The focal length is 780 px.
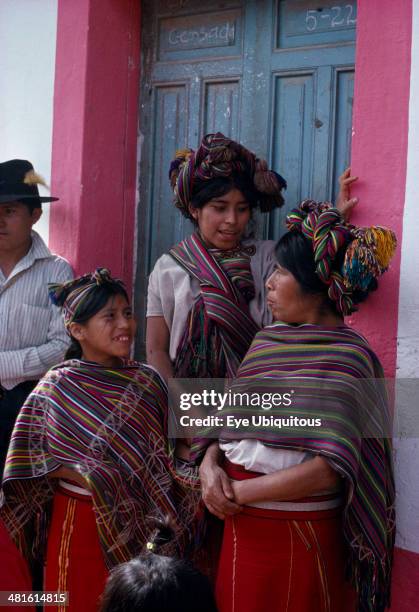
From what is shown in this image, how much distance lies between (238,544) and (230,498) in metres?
0.17

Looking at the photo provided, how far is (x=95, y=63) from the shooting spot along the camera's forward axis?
162 inches

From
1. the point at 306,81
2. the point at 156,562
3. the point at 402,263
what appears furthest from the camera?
the point at 306,81

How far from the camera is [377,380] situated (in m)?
2.69

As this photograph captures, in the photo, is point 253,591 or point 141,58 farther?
point 141,58

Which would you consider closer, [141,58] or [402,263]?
[402,263]

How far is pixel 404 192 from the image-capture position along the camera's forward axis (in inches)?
120

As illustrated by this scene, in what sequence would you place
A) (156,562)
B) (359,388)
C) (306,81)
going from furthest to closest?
(306,81) → (359,388) → (156,562)

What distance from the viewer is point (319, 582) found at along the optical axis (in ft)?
8.57

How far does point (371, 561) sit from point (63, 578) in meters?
1.20

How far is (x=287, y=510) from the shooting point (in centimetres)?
262

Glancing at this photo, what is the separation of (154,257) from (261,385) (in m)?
1.69

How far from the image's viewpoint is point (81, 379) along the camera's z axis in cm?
317

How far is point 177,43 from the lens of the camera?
4176 millimetres

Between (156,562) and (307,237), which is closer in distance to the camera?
(156,562)

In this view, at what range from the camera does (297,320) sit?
9.01ft

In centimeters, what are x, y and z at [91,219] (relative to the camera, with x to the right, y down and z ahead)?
(-63, -46, 416)

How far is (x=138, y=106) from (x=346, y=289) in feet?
7.15

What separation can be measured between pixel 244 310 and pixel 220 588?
1084 mm

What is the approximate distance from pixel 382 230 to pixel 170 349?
3.56 ft

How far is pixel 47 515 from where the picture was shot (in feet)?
10.8

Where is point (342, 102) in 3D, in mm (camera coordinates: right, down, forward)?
(618, -945, 3617)

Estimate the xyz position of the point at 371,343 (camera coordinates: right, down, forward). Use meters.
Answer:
(0.65, 0.15, 3.12)
